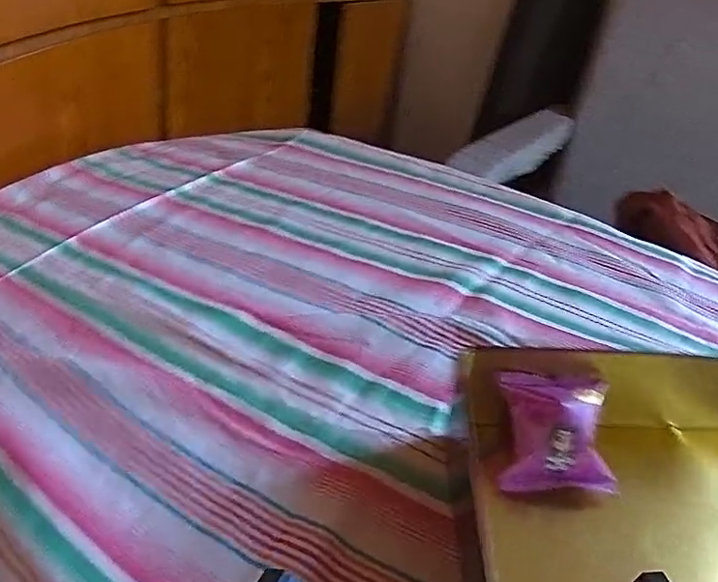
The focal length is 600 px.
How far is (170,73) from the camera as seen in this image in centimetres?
82.8

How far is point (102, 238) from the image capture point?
0.481 metres

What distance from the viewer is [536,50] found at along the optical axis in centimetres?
105.7

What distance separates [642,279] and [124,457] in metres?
0.407

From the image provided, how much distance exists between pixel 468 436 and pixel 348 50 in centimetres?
110.1

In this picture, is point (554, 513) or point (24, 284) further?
point (24, 284)

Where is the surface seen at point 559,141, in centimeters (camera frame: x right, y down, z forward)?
(33.1, -26.8, 96.3)

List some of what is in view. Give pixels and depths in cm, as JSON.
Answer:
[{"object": "striped cloth", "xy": [195, 326], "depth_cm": 37.1}]

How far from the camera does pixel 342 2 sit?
1103 mm

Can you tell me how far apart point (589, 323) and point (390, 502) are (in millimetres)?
215

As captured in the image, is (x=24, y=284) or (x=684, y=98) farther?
(x=684, y=98)

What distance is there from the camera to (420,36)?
1.374m

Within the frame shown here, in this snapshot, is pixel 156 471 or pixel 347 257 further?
pixel 347 257

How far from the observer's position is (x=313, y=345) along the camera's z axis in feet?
1.174

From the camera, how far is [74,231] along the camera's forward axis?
19.47 inches

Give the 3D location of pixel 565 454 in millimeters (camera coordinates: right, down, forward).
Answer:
(94, 73, 251)

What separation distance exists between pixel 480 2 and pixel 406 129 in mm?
375

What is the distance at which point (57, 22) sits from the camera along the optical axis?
2.038 feet
